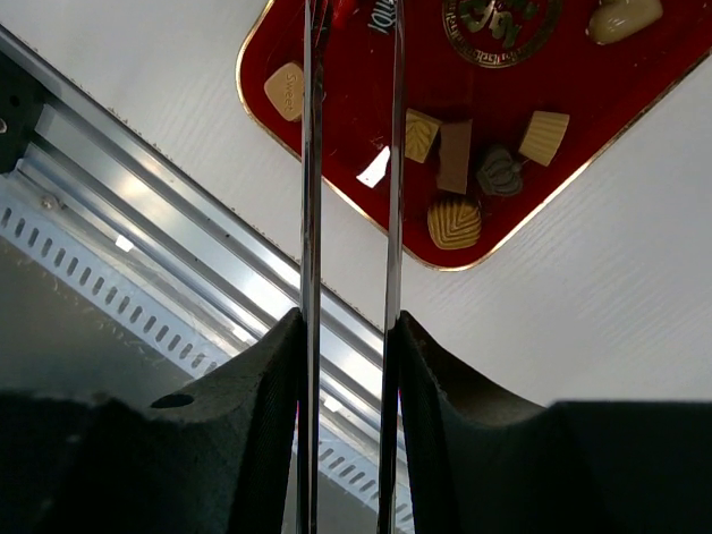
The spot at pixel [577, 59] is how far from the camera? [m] It's about 0.211 m away.
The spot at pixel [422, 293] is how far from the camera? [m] It's about 0.277 m away.
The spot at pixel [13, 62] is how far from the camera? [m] It's about 0.260 m away.
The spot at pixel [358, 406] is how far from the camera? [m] It's about 0.321 m away.
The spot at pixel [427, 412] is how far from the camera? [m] It's about 0.079 m away.
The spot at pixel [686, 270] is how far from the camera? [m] It's about 0.243 m away.
